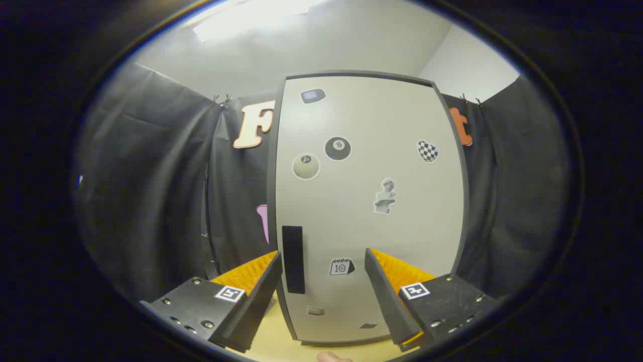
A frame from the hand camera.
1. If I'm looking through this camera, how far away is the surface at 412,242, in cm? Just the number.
17.7
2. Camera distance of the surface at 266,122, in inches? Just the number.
27.2
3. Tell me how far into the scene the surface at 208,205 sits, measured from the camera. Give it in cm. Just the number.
62.9
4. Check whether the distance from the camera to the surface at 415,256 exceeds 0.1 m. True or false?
true
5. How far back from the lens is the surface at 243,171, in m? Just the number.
0.649
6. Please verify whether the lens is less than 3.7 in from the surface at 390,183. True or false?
false
